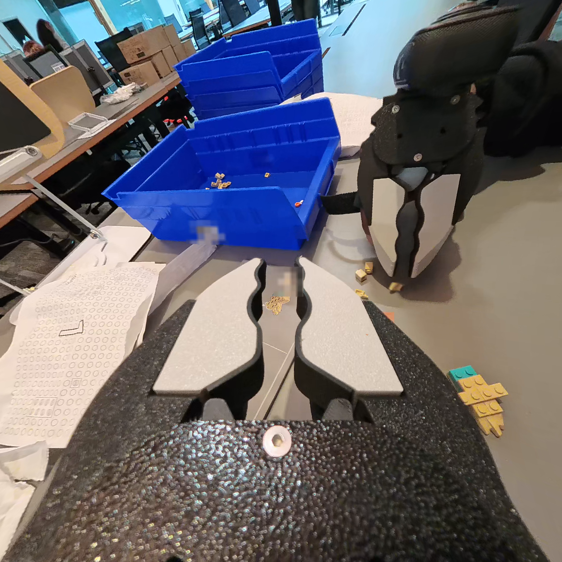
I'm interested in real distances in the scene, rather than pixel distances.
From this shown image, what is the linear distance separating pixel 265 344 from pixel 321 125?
1.080 feet

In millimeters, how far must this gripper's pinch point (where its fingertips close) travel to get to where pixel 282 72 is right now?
744

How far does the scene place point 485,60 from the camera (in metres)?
0.111

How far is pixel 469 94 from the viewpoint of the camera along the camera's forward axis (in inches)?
6.87

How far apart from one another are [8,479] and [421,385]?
0.360 meters

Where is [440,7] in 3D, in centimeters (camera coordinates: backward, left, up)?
(-111.5, -75.7, 129.2)

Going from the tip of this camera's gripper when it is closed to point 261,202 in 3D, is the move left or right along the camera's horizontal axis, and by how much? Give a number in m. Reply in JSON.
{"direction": "left", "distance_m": 0.020}

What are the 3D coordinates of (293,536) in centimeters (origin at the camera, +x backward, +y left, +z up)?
(-3.8, -0.2, -4.1)

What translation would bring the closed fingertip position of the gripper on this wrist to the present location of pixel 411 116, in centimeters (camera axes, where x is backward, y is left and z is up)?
(-4.5, -10.5, 12.0)

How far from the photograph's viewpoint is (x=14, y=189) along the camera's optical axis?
122.0 centimetres

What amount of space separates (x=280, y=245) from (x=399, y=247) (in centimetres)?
14.4

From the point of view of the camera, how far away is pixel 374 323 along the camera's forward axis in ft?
0.275

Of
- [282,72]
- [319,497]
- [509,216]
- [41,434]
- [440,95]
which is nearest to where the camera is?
[319,497]

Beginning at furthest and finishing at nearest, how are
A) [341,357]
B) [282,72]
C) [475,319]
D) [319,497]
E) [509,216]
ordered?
[282,72] → [509,216] → [475,319] → [341,357] → [319,497]

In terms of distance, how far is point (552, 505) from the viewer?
13.9 centimetres

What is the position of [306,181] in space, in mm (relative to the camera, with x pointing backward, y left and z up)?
(-400, -44, 169)

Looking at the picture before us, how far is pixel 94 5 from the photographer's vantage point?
15.552ft

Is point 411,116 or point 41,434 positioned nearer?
point 411,116

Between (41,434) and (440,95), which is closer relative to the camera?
(440,95)

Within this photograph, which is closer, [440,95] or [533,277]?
[440,95]

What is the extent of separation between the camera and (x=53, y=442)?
0.225 m

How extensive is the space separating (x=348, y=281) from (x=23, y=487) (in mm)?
369

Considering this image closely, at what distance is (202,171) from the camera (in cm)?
48.8

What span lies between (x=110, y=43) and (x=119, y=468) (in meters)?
3.341

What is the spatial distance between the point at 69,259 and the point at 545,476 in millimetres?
658

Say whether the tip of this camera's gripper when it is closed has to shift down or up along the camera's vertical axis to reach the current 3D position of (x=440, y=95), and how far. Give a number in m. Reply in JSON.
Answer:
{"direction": "up", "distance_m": 0.130}

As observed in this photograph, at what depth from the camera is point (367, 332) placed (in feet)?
0.263
